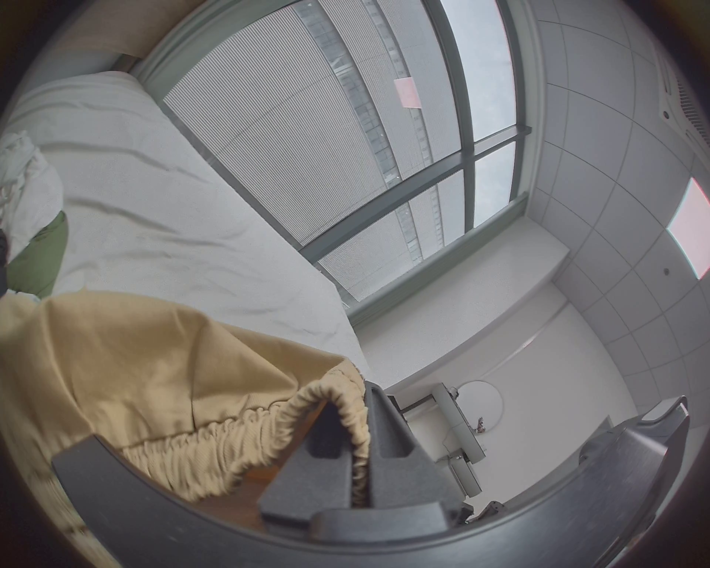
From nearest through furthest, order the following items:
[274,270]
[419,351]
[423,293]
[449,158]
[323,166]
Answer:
[274,270] → [323,166] → [449,158] → [419,351] → [423,293]

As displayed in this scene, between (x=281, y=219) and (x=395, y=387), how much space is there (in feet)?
6.371

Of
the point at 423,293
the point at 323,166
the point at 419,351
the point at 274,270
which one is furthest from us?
the point at 423,293

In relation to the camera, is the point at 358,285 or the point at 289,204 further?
the point at 358,285

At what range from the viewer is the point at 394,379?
5.961 feet

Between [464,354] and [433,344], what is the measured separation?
32.14 inches

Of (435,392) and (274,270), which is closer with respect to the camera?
(274,270)

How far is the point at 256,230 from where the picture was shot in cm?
84.6

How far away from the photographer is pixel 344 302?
2038 mm

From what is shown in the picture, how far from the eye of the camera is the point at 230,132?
735mm

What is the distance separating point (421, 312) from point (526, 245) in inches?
62.73

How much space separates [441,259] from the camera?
1922mm

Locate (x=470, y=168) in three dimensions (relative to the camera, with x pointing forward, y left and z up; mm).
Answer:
(1411, -1041, 1045)

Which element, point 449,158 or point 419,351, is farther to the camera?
point 419,351

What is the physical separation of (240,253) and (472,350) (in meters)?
2.701

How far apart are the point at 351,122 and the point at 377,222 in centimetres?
75.7

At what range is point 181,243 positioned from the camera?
1.216 feet

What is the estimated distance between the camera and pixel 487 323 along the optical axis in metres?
1.701

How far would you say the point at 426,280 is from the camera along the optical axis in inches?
81.33

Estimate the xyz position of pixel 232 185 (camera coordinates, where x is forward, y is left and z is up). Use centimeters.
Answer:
(93.4, 72.5, 58.1)

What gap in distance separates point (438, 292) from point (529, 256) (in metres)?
1.233

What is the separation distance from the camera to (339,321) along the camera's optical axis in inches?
47.73

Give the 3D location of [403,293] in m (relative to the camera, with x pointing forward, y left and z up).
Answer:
(2.041, -0.526, -0.095)
